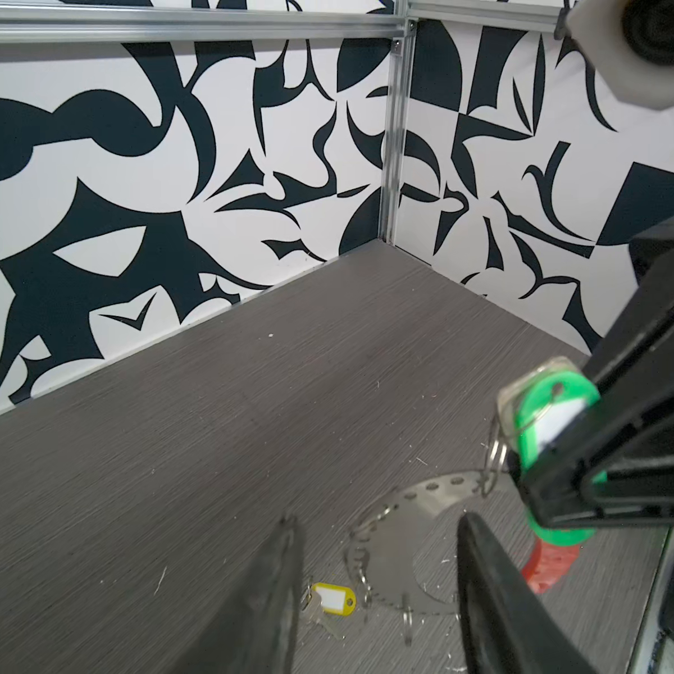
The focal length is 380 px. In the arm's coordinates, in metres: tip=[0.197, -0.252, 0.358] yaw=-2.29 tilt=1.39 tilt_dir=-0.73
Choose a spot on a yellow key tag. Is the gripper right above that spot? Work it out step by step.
Yellow key tag: at (338, 597)
Where the gripper would land: below the picture
Error right in the picture: about -0.014 m
Error up in the picture: about 0.104 m
Picture right, in the arm's axes = (cos(yaw), sin(yaw)) = (cos(-2.29), sin(-2.29)) = (-0.659, -0.752)
Picture up, in the arm's axes = (-sin(yaw), cos(yaw)) = (0.752, -0.659)
Move = error right * picture right + error up * picture up = -0.014 * (-0.659, -0.752) + 0.104 * (0.752, -0.659) = (0.087, -0.058) m
Goal = tip + move = (0.197, -0.252) + (0.087, -0.058) = (0.284, -0.310) m
Length of the move = sqrt(0.087^2 + (-0.058)^2) = 0.105 m
Lined up (within 0.02 m)? 0.105 >= 0.02, so no
